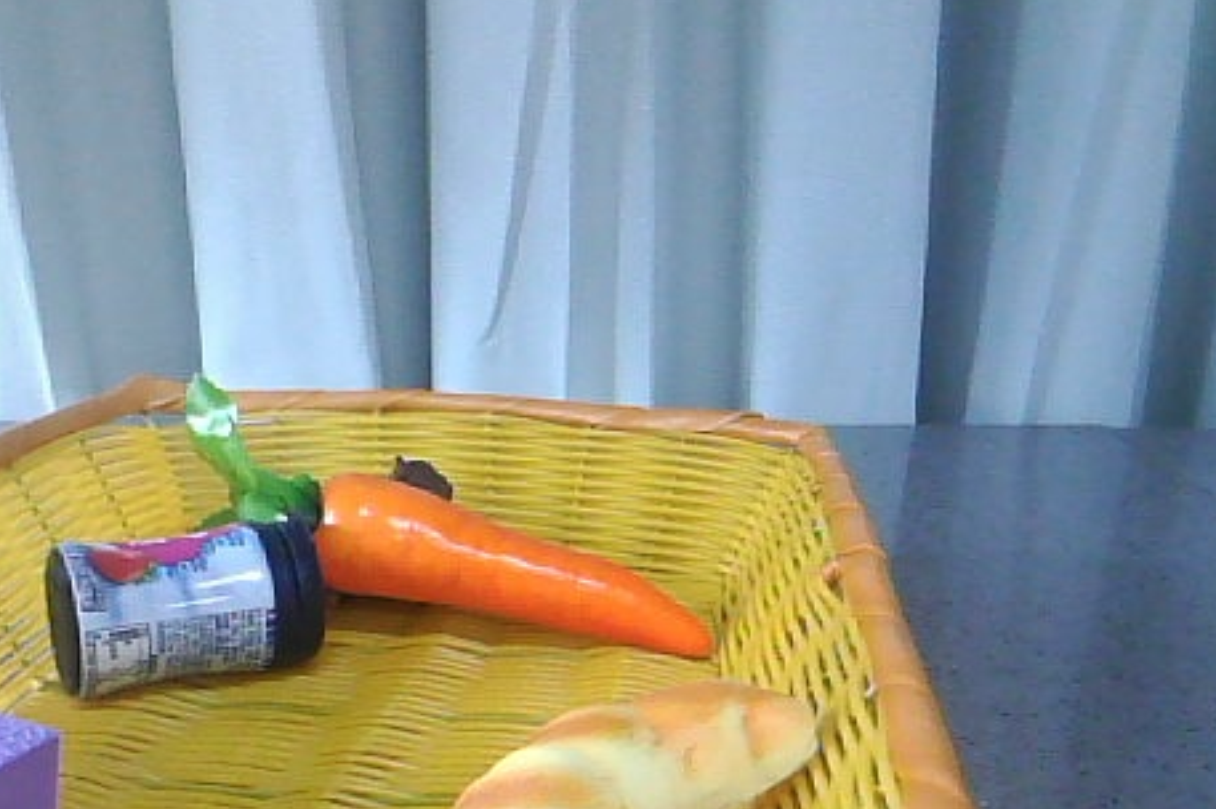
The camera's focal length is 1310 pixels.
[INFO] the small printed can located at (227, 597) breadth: 4.2 centimetres.
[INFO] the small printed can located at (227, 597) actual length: 8.1 centimetres.
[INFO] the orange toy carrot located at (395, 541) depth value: 43.4 centimetres.
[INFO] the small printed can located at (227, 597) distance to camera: 40.1 centimetres.
